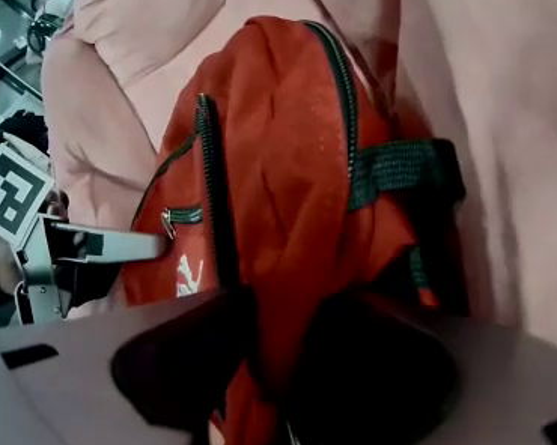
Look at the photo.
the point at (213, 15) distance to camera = 20 cm.
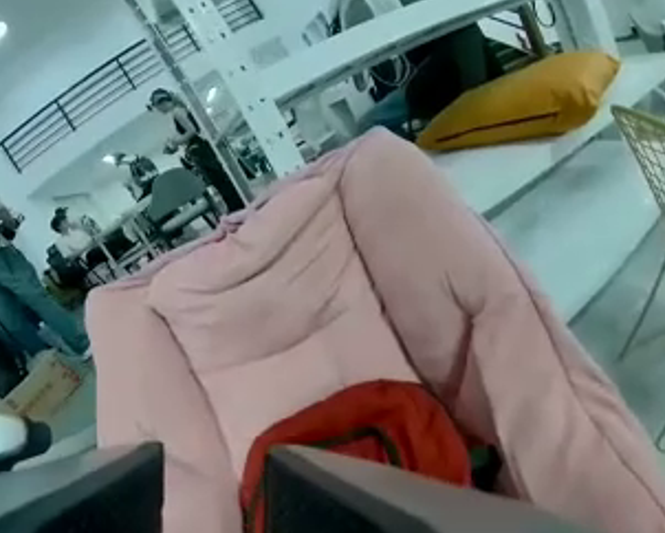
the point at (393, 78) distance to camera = 134 cm.
